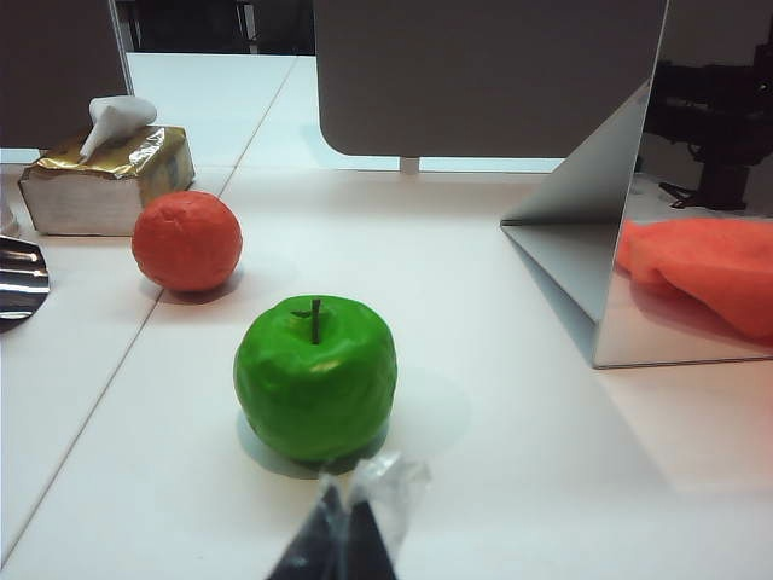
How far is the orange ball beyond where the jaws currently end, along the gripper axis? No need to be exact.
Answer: approximately 273 millimeters
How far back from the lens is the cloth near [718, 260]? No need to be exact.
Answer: approximately 316 millimeters
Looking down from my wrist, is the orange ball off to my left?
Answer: yep
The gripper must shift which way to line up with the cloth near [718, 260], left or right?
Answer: right
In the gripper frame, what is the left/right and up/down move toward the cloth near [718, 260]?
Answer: right 191 millimeters, down 58 millimeters
